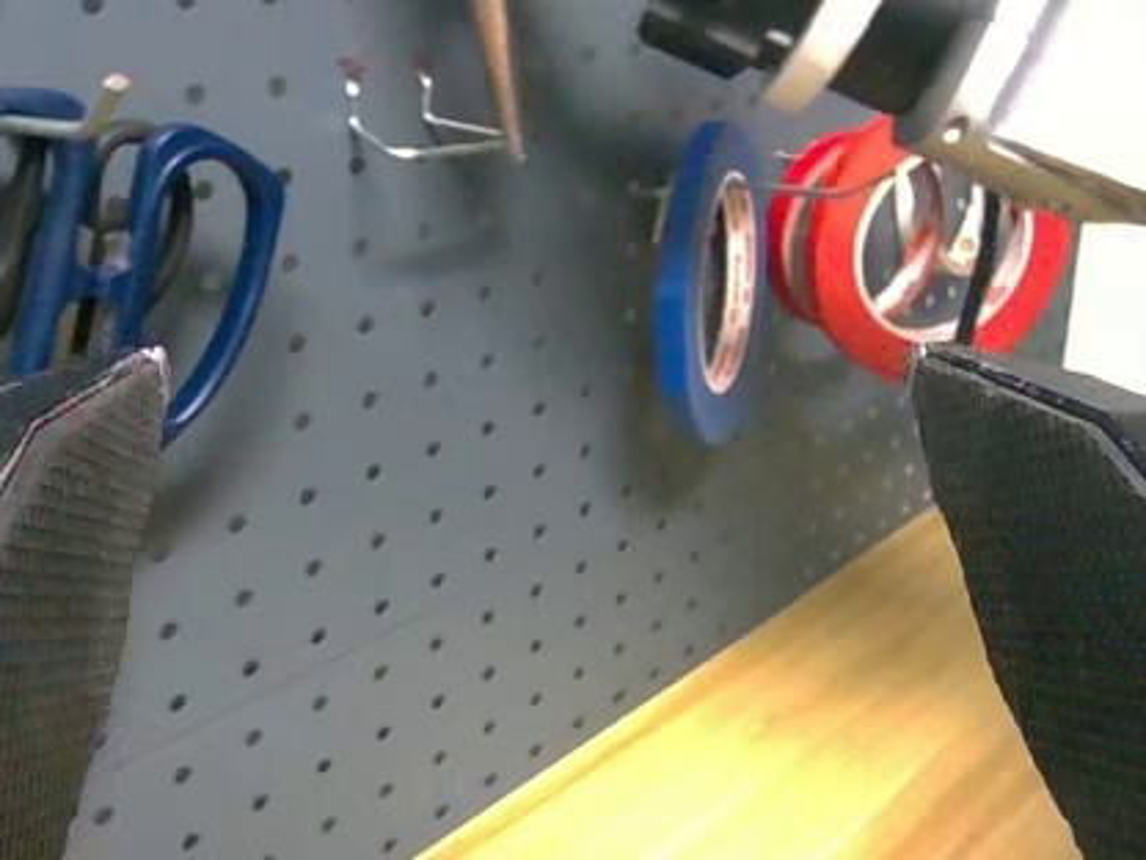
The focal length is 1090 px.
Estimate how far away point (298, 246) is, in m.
0.30
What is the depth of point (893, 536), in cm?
59.7
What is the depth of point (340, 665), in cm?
34.5
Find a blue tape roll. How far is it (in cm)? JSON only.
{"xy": [695, 315], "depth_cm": 36.3}
